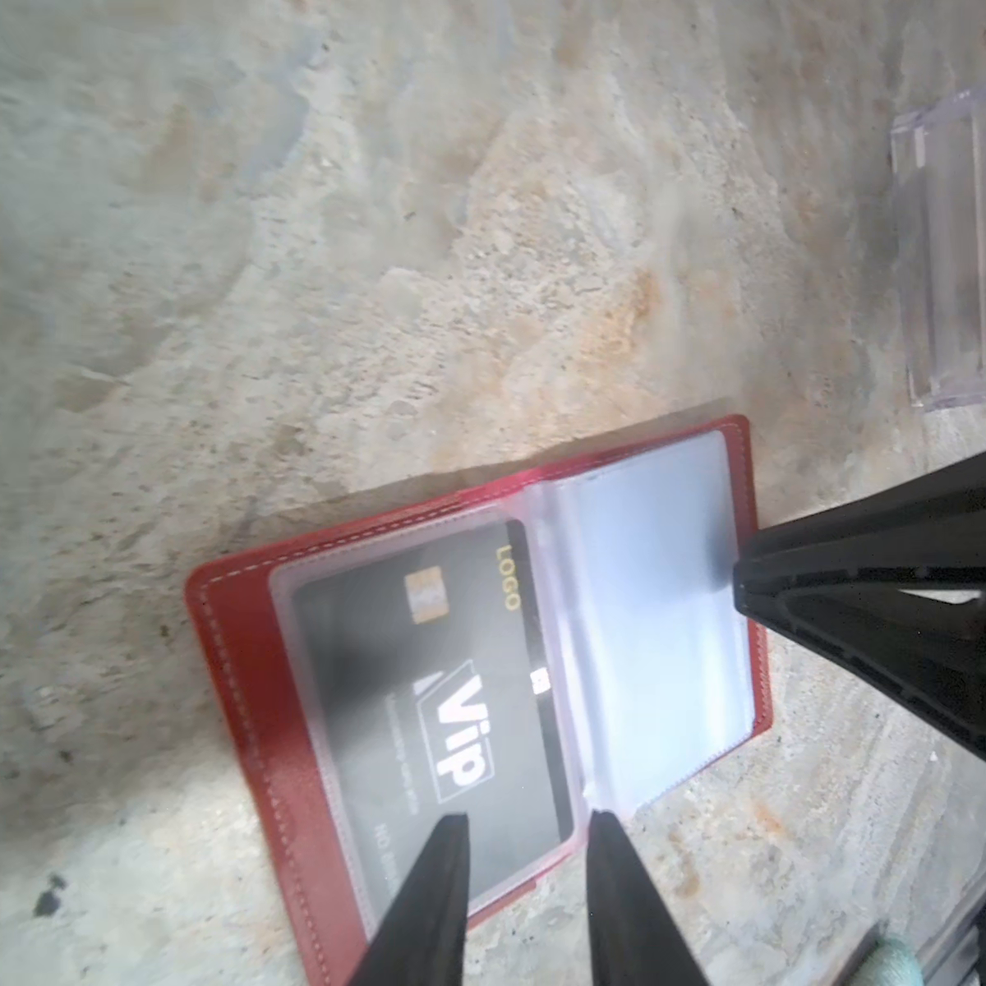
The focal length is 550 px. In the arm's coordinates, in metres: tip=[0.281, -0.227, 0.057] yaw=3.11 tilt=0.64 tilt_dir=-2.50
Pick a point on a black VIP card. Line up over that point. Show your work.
Black VIP card: at (449, 709)
Spot straight below the gripper: (428, 731)
Gap right in the image ≈ 0.005 m
Gap up in the image ≈ 0.004 m
Image right, in the arm's axes = (cos(yaw), sin(yaw)) = (cos(3.11), sin(3.11)) = (-1.000, 0.032)
Image up, in the arm's axes = (-sin(yaw), cos(yaw)) = (-0.032, -1.000)
Move = gap right × image right + gap up × image up = 0.005 × (-1.000, 0.032) + 0.004 × (-0.032, -1.000) = (-0.005, -0.004) m
Goal = tip + move = (0.281, -0.227) + (-0.005, -0.004) = (0.276, -0.231) m
Distance to move = √((-0.005)² + (-0.004)²) = 0.006 m
Lined up already (within 0.02 m)? 0.006 < 0.02, so yes
